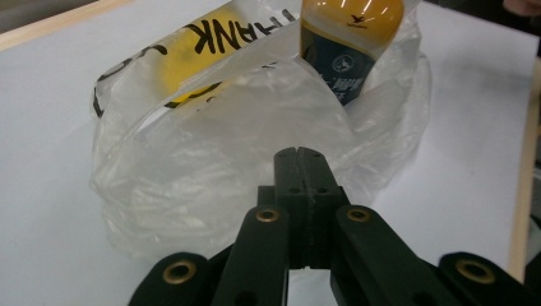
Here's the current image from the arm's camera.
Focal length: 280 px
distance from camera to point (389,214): 21.7 centimeters
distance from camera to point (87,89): 27.1 centimeters
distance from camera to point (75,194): 20.6 centimeters
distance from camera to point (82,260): 17.9 centimeters
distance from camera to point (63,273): 17.3 centimeters
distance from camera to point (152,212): 16.5 centimeters
